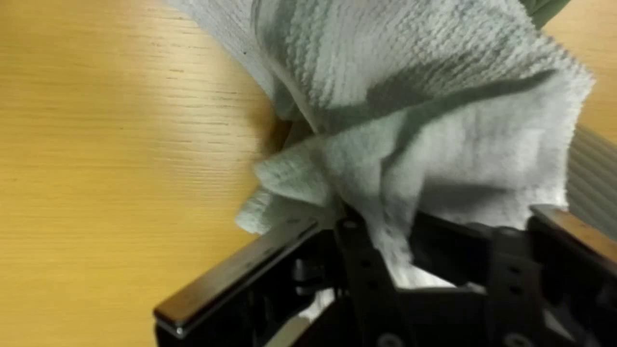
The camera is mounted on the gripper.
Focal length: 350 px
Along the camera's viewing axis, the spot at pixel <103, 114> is 0.23m out.
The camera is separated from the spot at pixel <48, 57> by 0.20m.
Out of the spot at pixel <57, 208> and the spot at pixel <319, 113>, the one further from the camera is the spot at pixel <57, 208>.
